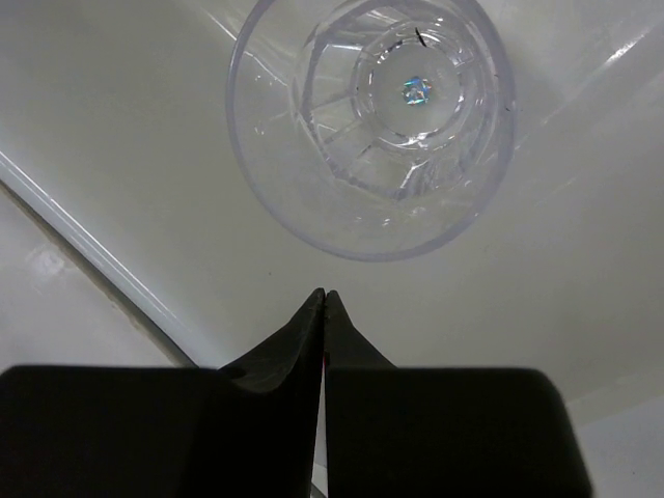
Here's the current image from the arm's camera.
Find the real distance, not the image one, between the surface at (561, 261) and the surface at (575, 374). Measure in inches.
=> About 2.8 inches.
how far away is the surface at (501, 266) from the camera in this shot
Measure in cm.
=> About 21.3 centimeters.
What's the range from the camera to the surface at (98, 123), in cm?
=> About 27.1 centimeters.
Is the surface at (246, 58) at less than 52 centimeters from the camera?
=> Yep.
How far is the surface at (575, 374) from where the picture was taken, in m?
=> About 0.225 meters.
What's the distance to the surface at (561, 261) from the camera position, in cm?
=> About 20.0 centimeters.
